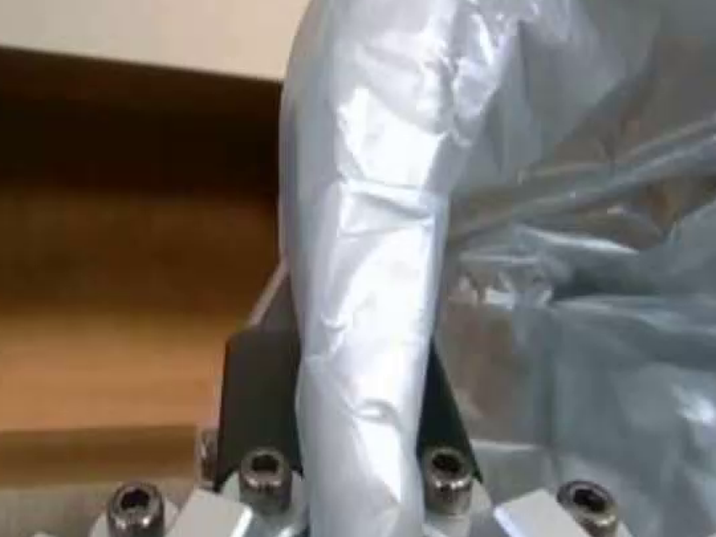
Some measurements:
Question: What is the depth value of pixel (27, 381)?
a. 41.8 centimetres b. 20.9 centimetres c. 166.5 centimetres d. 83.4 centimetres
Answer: a

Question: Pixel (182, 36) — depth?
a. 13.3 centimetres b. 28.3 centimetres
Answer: b

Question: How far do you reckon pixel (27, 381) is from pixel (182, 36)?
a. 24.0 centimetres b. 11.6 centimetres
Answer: a

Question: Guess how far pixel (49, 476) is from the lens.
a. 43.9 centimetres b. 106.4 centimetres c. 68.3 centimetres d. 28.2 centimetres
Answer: a

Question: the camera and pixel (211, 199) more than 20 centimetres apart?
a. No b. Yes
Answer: b

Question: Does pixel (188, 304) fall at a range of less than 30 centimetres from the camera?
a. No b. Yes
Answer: a

